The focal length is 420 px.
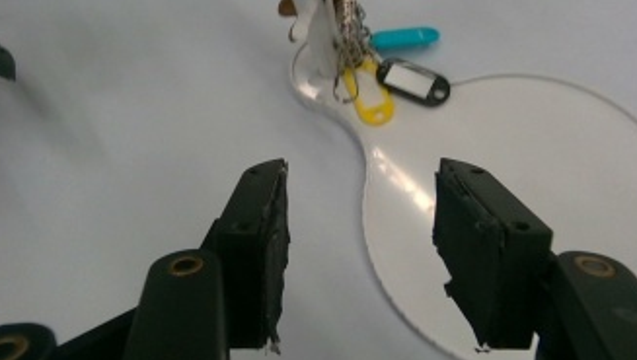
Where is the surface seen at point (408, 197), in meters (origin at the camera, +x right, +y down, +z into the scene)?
(0.051, 0.010, 0.242)

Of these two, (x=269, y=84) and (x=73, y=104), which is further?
(x=73, y=104)

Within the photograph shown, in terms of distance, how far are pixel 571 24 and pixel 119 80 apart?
1.074 ft

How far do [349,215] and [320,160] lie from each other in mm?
41

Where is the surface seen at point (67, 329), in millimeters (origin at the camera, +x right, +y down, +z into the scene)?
(-161, 96, 275)

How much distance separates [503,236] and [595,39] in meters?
0.256

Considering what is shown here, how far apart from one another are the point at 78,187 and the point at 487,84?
0.289 metres

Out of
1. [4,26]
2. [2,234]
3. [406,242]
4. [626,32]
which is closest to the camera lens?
[406,242]

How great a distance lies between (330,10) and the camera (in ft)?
0.749

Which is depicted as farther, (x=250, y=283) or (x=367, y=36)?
(x=367, y=36)

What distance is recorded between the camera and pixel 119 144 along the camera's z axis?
0.313 meters

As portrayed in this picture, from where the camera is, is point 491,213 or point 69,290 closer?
point 491,213

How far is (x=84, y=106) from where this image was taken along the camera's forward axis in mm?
332

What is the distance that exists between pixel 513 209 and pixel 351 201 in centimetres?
18.4

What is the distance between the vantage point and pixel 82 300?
279 millimetres

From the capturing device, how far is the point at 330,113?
27.8 cm

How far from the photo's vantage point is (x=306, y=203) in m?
0.267

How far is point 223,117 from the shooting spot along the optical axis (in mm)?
301

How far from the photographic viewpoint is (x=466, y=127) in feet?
0.814

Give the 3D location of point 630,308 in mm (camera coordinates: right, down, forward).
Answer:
(43, 18, 57)

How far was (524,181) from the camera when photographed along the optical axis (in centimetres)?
23.1

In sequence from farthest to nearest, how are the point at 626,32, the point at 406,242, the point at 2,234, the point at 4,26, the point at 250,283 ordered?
the point at 4,26 → the point at 2,234 → the point at 626,32 → the point at 406,242 → the point at 250,283

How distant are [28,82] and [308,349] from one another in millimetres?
316
